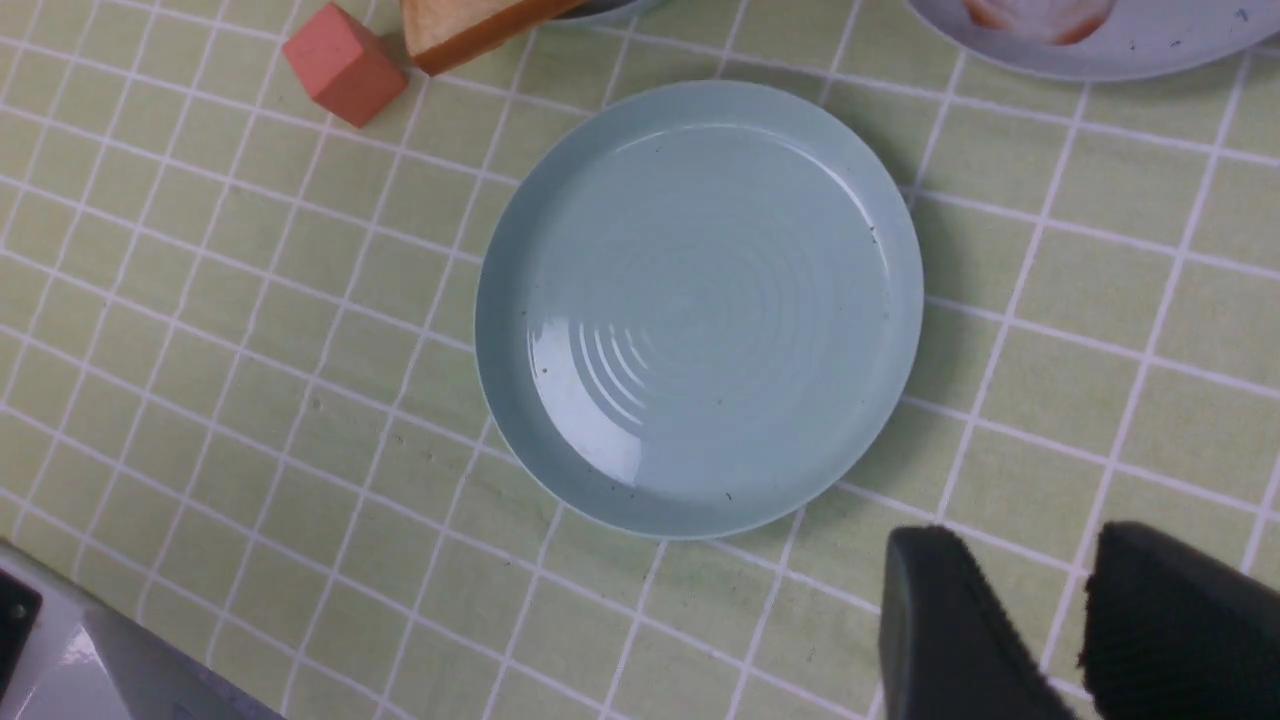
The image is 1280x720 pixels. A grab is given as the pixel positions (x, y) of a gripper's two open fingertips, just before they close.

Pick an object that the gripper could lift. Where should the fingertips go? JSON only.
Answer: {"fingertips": [[675, 59], [676, 177]]}

